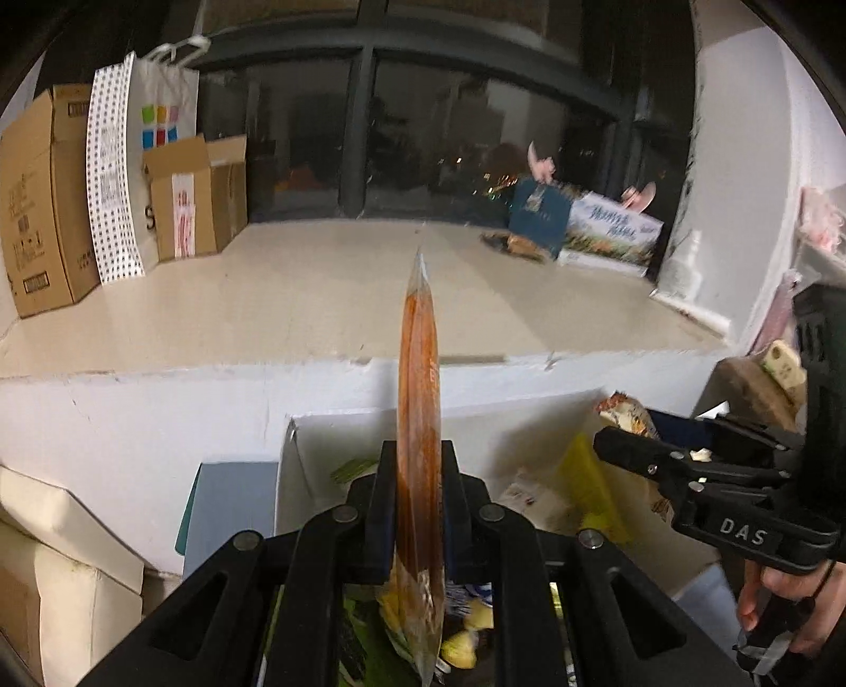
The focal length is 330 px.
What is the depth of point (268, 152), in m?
0.554
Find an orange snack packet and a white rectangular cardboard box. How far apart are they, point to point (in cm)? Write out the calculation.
Orange snack packet: pixel (418, 562), depth ≈ 8.3 cm
White rectangular cardboard box: pixel (497, 439), depth ≈ 28.1 cm
Offset in the image plane ≈ 7.3 cm
Depth offset = 28.1 − 8.3 = 19.8 cm
Straight-line distance = √(offset in the image plane² + depth offset²) = √(7.3² + 19.8²) = 21.1 cm
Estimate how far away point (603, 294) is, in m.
0.483
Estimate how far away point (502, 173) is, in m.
0.682
